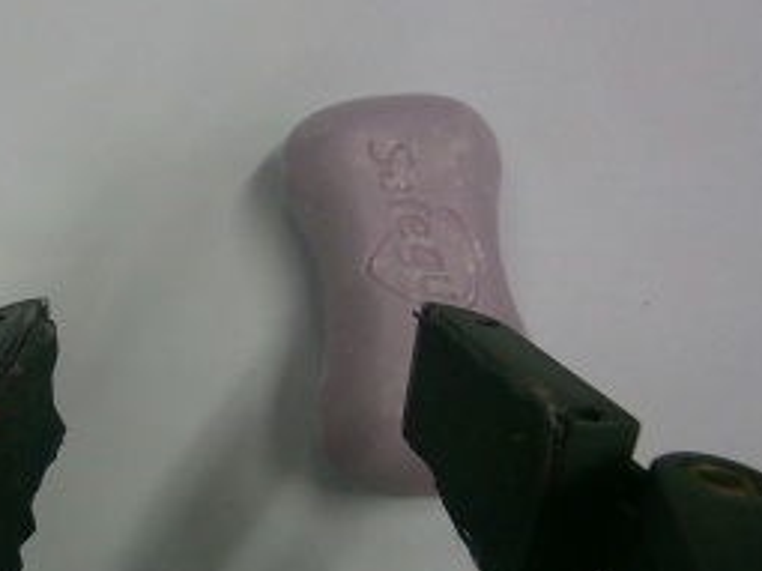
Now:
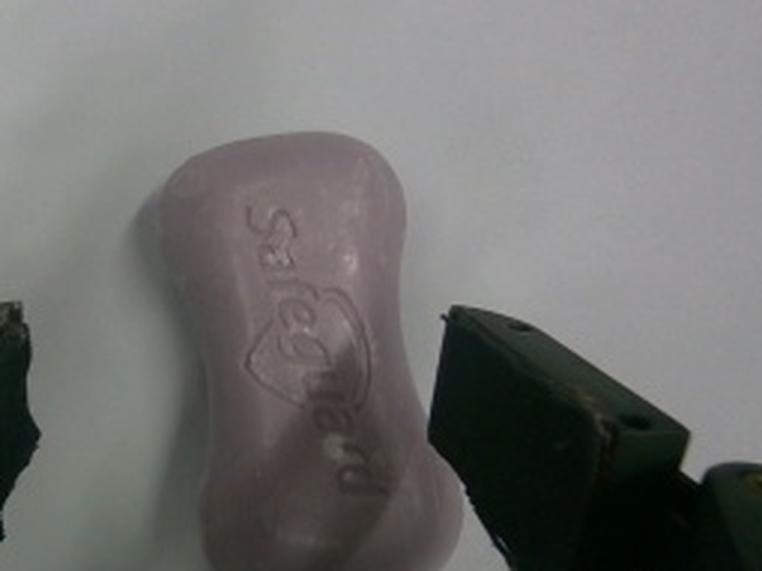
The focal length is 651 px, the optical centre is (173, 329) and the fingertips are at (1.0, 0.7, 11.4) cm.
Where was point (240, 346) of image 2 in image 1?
[361, 254]
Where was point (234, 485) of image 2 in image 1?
[354, 375]
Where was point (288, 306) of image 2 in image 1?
[405, 221]
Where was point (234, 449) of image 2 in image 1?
[354, 344]
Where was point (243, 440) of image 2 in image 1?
[363, 335]
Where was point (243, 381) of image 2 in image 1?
[363, 284]
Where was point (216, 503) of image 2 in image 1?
[336, 394]
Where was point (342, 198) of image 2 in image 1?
[451, 136]
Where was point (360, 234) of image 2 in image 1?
[467, 166]
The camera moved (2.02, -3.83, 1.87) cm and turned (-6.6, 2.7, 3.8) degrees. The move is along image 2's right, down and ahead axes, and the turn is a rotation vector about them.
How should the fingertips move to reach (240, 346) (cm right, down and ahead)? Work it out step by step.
In image 1: (361, 254)
Lens distortion: small
With the camera's turn undone = (361, 254) rotated by (6.6, -2.7, -3.8) degrees = (324, 167)
Shift in y = 167 - 346 = -179 px
Pixels from centre = 167 - 329 = -162 px
Depth = (focal length · move down - pixels from centre · move ahead) / shift = (651 · (-3.83) - (-162) · 1.87) / (-179) = (-2493.33 - (-302.94)) / (-179) = -2190.39 / (-179) = 12.2 cm
Right of the camera = (x - centre x) · depth / focal length = (240 - 173) · 12.2 / 651 = 1.3 cm
Down from the camera = (y - centre y) · depth / focal length = (346 - 329) · 12.2 / 651 = 0.3 cm
Offset = (right, down, depth) - fingertips = (1.3, 0.3, 12.2) - (1.0, 0.7, 11.4) = (0.3, -0.4, 0.8) cm
Between the fingers? maybe
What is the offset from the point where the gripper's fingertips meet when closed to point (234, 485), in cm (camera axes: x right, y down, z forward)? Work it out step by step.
In image 1: (354, 375)
Lens distortion: small
With the camera's turn undone = (354, 375) rotated by (6.6, -2.7, -3.8) degrees = (321, 289)
Shift in y = 289 - 485 = -196 px
Pixels from centre = 289 - 329 = -40 px
Depth = (focal length · move down - pixels from centre · move ahead) / shift = (651 · (-3.83) - (-40) · 1.87) / (-196) = (-2493.33 - (-74.8)) / (-196) = -2418.53 / (-196) = 12.3 cm
Right of the camera = (x - centre x) · depth / focal length = (234 - 173) · 12.3 / 651 = 1.2 cm
Down from the camera = (y - centre y) · depth / focal length = (485 - 329) · 12.3 / 651 = 2.9 cm
Offset = (right, down, depth) - fingertips = (1.2, 2.9, 12.3) - (1.0, 0.7, 11.4) = (0.2, 2.2, 0.9) cm
Between the fingers? no
